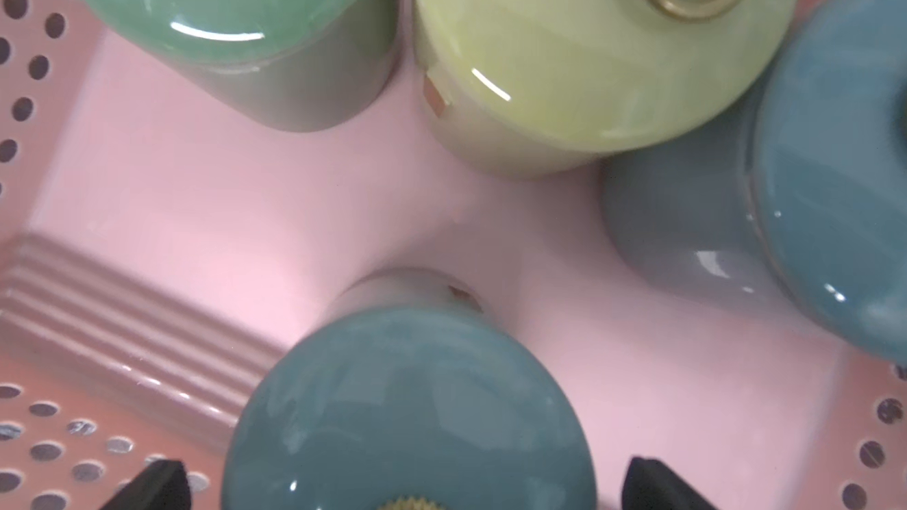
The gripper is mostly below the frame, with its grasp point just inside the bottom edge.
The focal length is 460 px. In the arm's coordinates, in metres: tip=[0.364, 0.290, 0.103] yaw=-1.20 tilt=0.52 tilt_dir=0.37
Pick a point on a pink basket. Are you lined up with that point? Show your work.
Pink basket: at (5, 338)
Spot straight below the gripper: (405, 482)
Offset right in the picture ≈ -0.158 m
Offset up in the picture ≈ 0.010 m
Picture right, in the arm's axes = (cos(yaw), sin(yaw)) = (cos(-1.20), sin(-1.20)) = (0.362, -0.932)
Picture up, in the arm's axes = (-sin(yaw), cos(yaw)) = (0.932, 0.362)
Move = offset right · picture right + offset up · picture up = -0.158 · (0.362, -0.932) + 0.010 · (0.932, 0.362) = (-0.048, 0.151) m
New position = tip + move = (0.364, 0.290) + (-0.048, 0.151) = (0.316, 0.441) m
Distance to move = √((-0.048)² + 0.151²) = 0.158 m
Lined up (within 0.02 m)? 0.158 ≥ 0.02, so no
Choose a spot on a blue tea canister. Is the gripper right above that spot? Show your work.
Blue tea canister: at (864, 204)
Spot straight below the gripper: (405, 482)
Offset right in the picture ≈ 0.087 m
Offset up in the picture ≈ 0.054 m
Picture right, in the arm's axes = (cos(yaw), sin(yaw)) = (cos(-1.20), sin(-1.20)) = (0.362, -0.932)
Picture up, in the arm's axes = (-sin(yaw), cos(yaw)) = (0.932, 0.362)
Move = offset right · picture right + offset up · picture up = 0.087 · (0.362, -0.932) + 0.054 · (0.932, 0.362) = (0.082, -0.062) m
New position = tip + move = (0.364, 0.290) + (0.082, -0.062) = (0.446, 0.228) m
Distance to move = √(0.082² + (-0.062)²) = 0.103 m
Lined up (within 0.02 m)? 0.103 ≥ 0.02, so no
